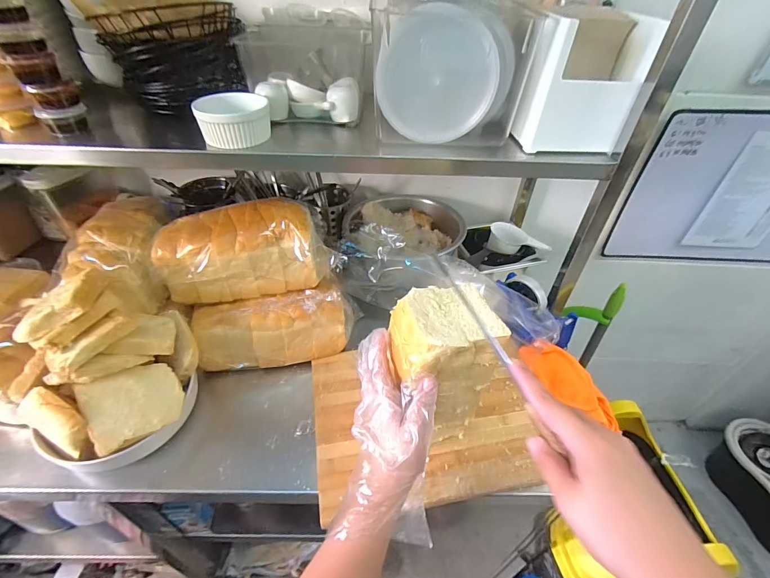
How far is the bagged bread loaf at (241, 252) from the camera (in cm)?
58.0
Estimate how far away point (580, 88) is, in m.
0.440
